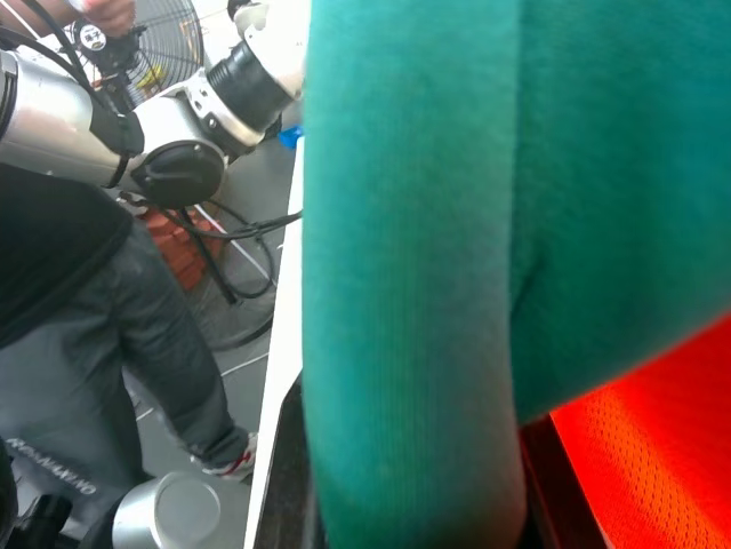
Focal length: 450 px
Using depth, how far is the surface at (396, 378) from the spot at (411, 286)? About 1.0 cm
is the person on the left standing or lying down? Standing
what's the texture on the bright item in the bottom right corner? It has a mesh-like pattern of small holes or dots.
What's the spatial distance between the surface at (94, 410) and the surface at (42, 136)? About 48.2 cm
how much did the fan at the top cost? Can't tell from the photo
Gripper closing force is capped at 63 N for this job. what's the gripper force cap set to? 63 N
